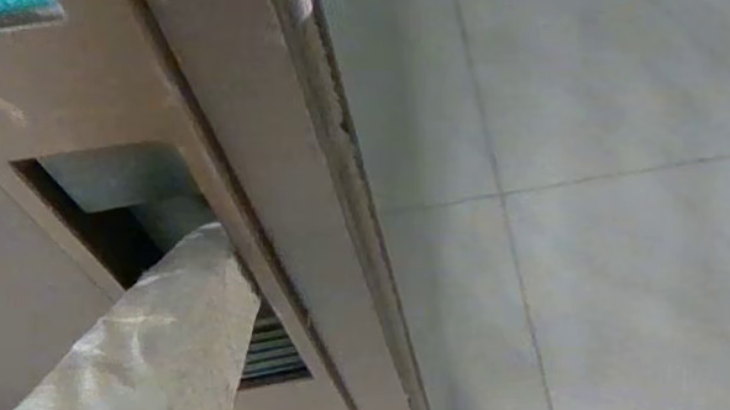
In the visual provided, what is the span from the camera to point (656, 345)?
4.129 feet

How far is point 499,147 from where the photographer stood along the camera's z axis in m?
1.491

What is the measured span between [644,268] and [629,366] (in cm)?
18.1

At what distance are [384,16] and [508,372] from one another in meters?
0.780

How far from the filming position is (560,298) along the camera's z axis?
132.7 cm

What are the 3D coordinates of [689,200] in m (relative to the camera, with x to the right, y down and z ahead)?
(0.582, -0.012, 1.381)

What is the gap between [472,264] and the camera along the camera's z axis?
1381mm

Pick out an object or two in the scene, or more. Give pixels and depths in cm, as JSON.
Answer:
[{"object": "balcony floor", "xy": [688, 205], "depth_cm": 137.6}]

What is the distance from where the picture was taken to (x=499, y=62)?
5.200 feet

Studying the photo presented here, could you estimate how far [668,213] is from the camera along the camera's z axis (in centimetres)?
137.4

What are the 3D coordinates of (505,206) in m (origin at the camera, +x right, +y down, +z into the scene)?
(0.253, 0.003, 1.426)

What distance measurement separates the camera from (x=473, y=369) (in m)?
1.291

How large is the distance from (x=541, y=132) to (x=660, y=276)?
1.163ft

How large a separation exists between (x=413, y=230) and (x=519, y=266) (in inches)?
7.83

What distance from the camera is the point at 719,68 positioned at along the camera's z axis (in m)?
1.511
